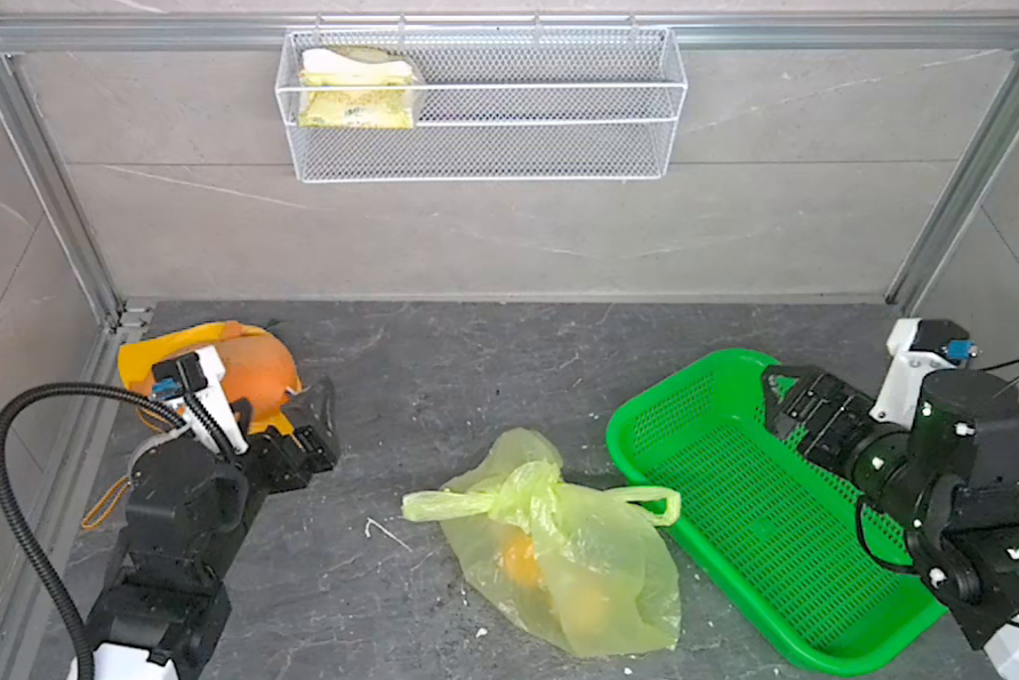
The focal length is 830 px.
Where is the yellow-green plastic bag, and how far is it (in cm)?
(591, 572), 78.4 cm
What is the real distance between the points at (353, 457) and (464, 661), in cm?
29.7
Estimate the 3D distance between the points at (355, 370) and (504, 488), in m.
0.411
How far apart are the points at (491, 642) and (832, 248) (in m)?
0.749
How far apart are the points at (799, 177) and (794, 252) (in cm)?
13.7
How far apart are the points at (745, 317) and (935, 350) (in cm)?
58.5
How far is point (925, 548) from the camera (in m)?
0.547
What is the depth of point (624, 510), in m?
0.831
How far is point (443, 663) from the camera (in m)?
0.895
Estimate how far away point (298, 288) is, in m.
1.261
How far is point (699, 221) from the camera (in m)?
1.157
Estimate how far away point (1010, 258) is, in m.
1.049
